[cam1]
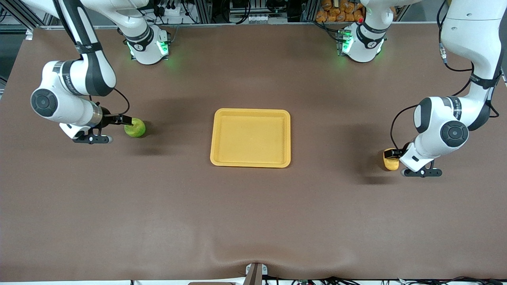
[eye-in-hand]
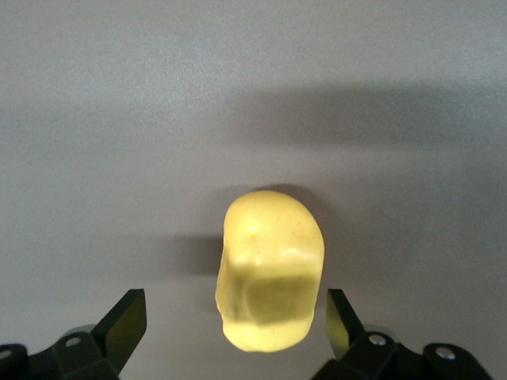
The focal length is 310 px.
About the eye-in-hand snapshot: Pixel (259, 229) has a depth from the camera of 15 cm.
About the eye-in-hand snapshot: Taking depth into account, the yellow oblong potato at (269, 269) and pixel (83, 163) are 13 cm apart.
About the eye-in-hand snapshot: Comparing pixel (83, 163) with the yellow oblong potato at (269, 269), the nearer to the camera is the yellow oblong potato at (269, 269).
